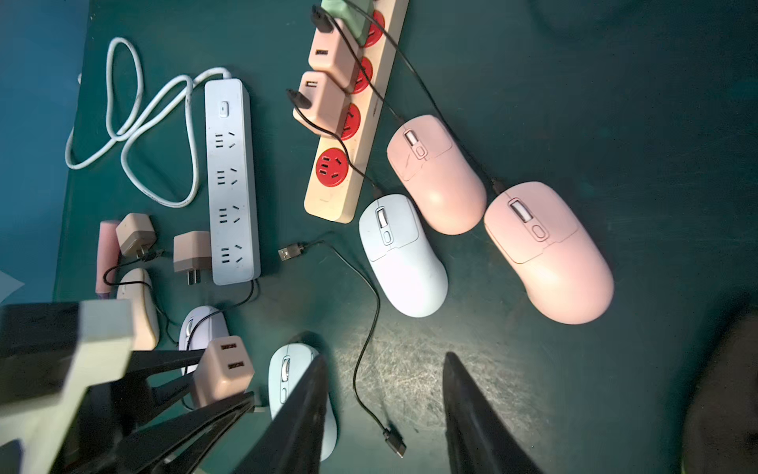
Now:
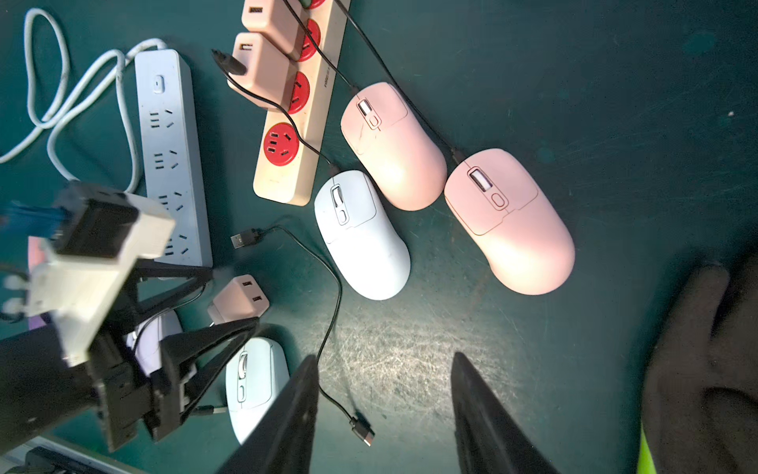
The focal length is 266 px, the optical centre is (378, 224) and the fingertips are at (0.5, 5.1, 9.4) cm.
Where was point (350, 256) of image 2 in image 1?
[392, 274]
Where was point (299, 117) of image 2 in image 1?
[350, 144]
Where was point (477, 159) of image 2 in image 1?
[517, 191]
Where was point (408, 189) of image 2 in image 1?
[450, 214]
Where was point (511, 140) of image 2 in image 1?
[550, 173]
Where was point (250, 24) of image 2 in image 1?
[316, 64]
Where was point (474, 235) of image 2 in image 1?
[513, 262]
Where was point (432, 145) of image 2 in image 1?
[474, 175]
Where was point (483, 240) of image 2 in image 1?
[521, 268]
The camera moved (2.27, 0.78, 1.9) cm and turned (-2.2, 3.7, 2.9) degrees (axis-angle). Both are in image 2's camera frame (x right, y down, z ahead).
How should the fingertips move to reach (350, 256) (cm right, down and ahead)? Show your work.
In image 1: (392, 274)
Lens distortion: small
Corrected for the turn = (392, 274) rotated by (2.2, -3.7, -2.9) degrees = (377, 263)
Shift in x = 377 - 350 = 27 px
Pixels from centre = 377 - 378 = -1 px
Depth = (focal length × move right - pixels from centre × move ahead) / shift = (266 × 2.27 - (-1) × 1.9) / 27 = (603.82 - (-1.9)) / 27 = 605.72 / 27 = 22.4 cm
Right of the camera ≈ -2.3 cm
Down from the camera ≈ 2.5 cm
Offset = (right, down, depth) - fingertips = (-2.3, 2.5, 22.4) - (0.5, 5.1, 9.4) = (-2.8, -2.6, 13.0) cm
Would closing now pinch that exact spot? no
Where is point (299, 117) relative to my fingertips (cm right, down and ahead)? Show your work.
In image 1: (350, 144)
Lens distortion: small
Corrected for the turn = (350, 144) rotated by (2.2, -3.7, -2.9) degrees = (328, 134)
Shift in x = 328 - 299 = 29 px
Pixels from centre = 328 - 378 = -50 px
Depth = (focal length × move right - pixels from centre × move ahead) / shift = (266 × 2.27 - (-50) × 1.9) / 29 = (603.82 - (-95)) / 29 = 698.82 / 29 = 24.1 cm
Right of the camera ≈ -7.2 cm
Down from the camera ≈ -9.0 cm
Offset = (right, down, depth) - fingertips = (-7.2, -9.0, 24.1) - (0.5, 5.1, 9.4) = (-7.7, -14.1, 14.7) cm
Would closing now pinch that exact spot? no
